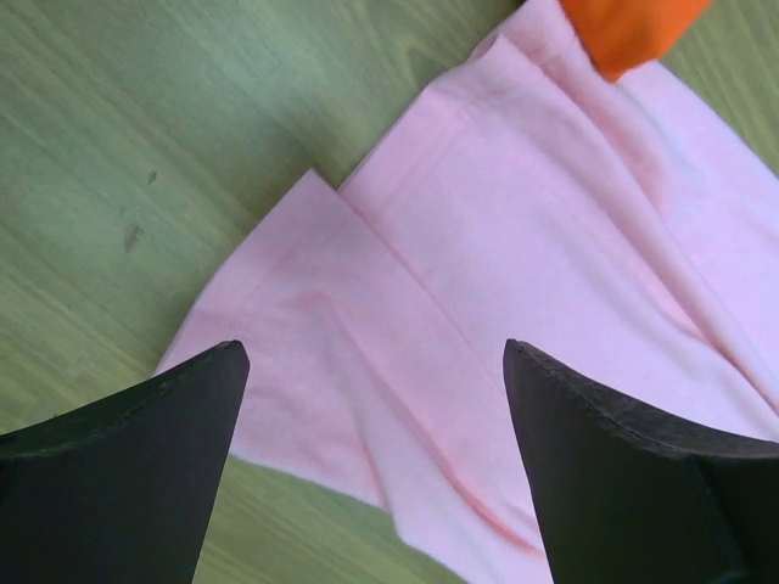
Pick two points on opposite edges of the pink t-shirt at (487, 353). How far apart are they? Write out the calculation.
Real size ≈ 25.8 cm
Edge pixels: (333, 488), (737, 137)
Size in the image = sqrt((737 - 333)^2 + (488 - 137)^2) = 535 px
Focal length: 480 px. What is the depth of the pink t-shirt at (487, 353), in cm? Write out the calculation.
Depth = focal length * real size / size in the image = 480 * 25.8 / 535 = 23.1 cm
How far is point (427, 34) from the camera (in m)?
0.183
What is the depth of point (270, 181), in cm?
18.8
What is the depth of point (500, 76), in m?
0.191
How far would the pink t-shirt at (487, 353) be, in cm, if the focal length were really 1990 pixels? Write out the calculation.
Depth = focal length * real size / size in the image = 1990 * 25.8 / 535 = 96.0 cm
